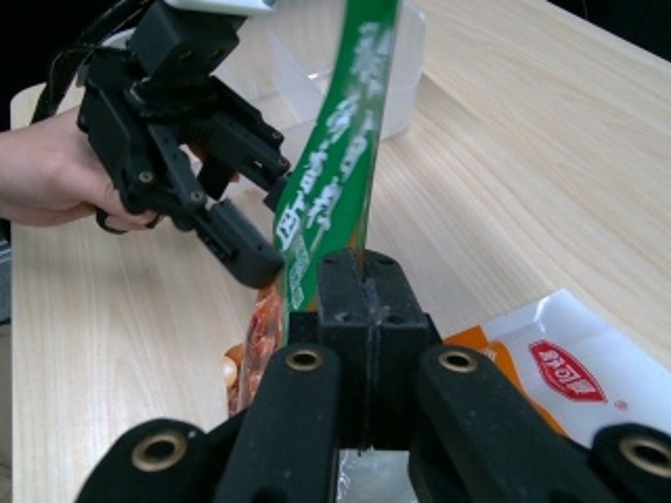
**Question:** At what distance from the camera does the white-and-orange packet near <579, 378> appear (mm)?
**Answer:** 239 millimeters

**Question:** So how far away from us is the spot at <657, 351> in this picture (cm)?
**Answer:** 26.8 centimeters

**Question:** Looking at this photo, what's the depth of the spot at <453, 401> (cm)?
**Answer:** 6.1 centimeters

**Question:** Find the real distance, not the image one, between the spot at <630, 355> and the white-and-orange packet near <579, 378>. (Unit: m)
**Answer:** 0.026 meters

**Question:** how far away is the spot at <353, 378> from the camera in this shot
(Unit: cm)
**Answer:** 7.8 centimeters

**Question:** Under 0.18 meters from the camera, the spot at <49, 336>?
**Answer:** No

